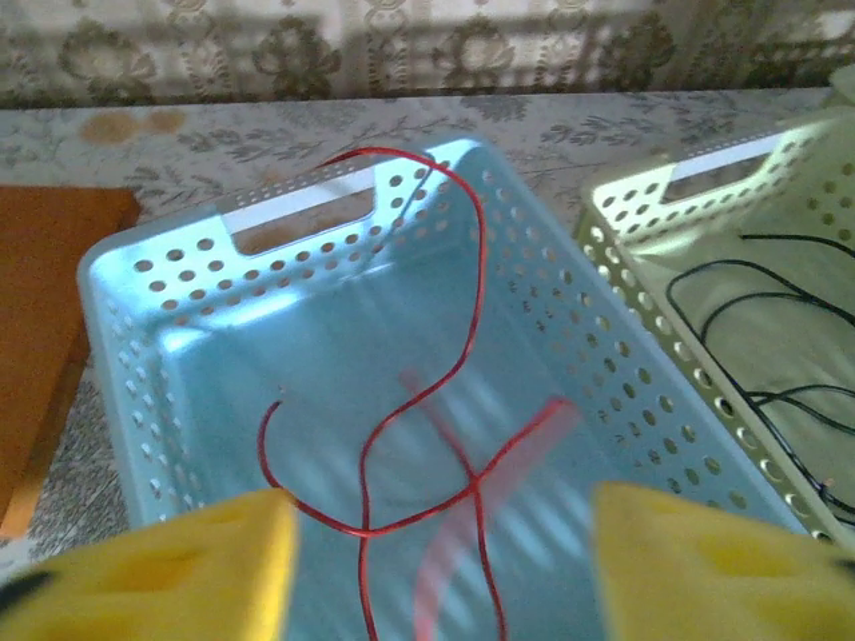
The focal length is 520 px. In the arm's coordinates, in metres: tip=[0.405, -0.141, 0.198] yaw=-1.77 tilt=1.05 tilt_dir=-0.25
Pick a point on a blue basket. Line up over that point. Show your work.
Blue basket: at (206, 323)
Where the gripper would land: (411, 607)
Gap right in the picture ≈ -0.119 m
Gap up in the picture ≈ 0.140 m
Picture right, in the arm's axes = (cos(yaw), sin(yaw)) = (cos(-1.77), sin(-1.77)) = (-0.198, -0.980)
Picture up, in the arm's axes = (-sin(yaw), cos(yaw)) = (0.980, -0.198)
Move = gap right × picture right + gap up × picture up = -0.119 × (-0.198, -0.980) + 0.140 × (0.980, -0.198) = (0.161, 0.089) m
New position = tip + move = (0.405, -0.141) + (0.161, 0.089) = (0.566, -0.052) m
Length of the move = √(0.161² + 0.089²) = 0.184 m
Lined up before moving (within 0.02 m)? 0.184 ≥ 0.02, so no
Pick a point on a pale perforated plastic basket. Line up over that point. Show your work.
Pale perforated plastic basket: at (643, 237)
Where the gripper would land: (411, 607)
Gap right in the picture ≈ 0.143 m
Gap up in the picture ≈ 0.204 m
Picture right, in the arm's axes = (cos(yaw), sin(yaw)) = (cos(-1.77), sin(-1.77)) = (-0.198, -0.980)
Picture up, in the arm's axes = (-sin(yaw), cos(yaw)) = (0.980, -0.198)
Move = gap right × picture right + gap up × picture up = 0.143 × (-0.198, -0.980) + 0.204 × (0.980, -0.198) = (0.172, -0.181) m
New position = tip + move = (0.405, -0.141) + (0.172, -0.181) = (0.577, -0.322) m
Length of the move = √(0.172² + (-0.181)²) = 0.250 m
Lined up before moving (within 0.02 m)? 0.250 ≥ 0.02, so no
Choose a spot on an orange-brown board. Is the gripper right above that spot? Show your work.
Orange-brown board: at (48, 223)
Where the gripper would land: (411, 607)
Gap right in the picture ≈ -0.228 m
Gap up in the picture ≈ 0.206 m
Picture right, in the arm's axes = (cos(yaw), sin(yaw)) = (cos(-1.77), sin(-1.77)) = (-0.198, -0.980)
Picture up, in the arm's axes = (-sin(yaw), cos(yaw)) = (0.980, -0.198)
Move = gap right × picture right + gap up × picture up = -0.228 × (-0.198, -0.980) + 0.206 × (0.980, -0.198) = (0.247, 0.183) m
New position = tip + move = (0.405, -0.141) + (0.247, 0.183) = (0.652, 0.042) m
Length of the move = √(0.247² + 0.183²) = 0.307 m
Lined up (within 0.02 m)? 0.307 ≥ 0.02, so no
